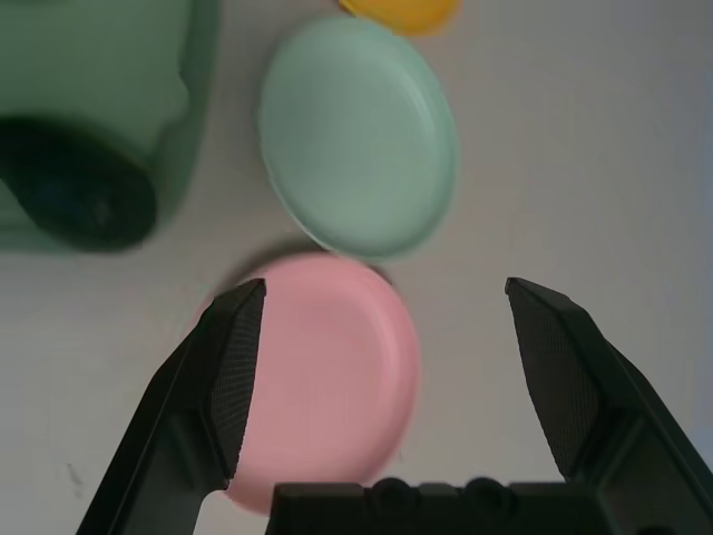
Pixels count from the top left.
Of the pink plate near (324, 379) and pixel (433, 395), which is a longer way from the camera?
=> pixel (433, 395)
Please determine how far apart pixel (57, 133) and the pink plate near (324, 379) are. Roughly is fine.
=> 0.25 metres
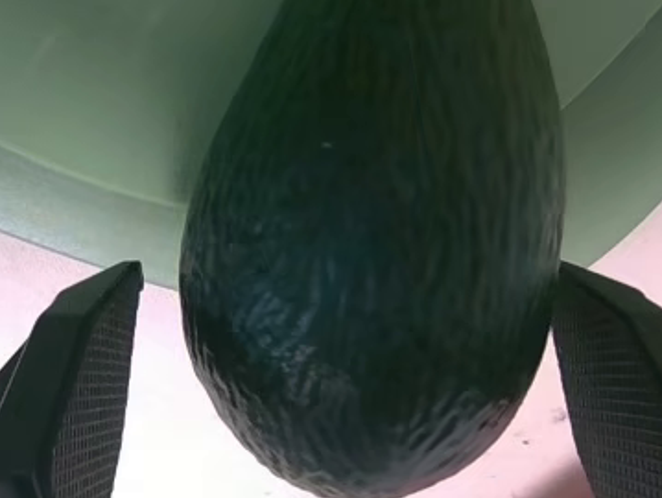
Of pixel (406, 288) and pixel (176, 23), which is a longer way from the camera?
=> pixel (176, 23)
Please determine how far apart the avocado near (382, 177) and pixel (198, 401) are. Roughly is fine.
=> 0.09 metres
